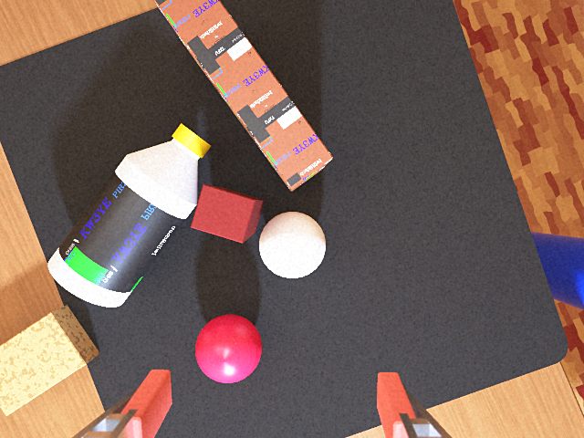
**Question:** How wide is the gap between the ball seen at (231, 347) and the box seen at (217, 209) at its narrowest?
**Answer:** About 0.072 meters.

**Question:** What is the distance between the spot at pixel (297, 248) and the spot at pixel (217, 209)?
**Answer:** About 0.077 meters.

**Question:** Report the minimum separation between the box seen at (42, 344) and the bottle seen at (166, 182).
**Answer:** About 0.045 meters.

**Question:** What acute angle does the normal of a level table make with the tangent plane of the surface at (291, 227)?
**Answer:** About 54°.

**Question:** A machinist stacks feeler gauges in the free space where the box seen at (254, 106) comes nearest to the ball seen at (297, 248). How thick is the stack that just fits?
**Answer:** About 0.017 meters.

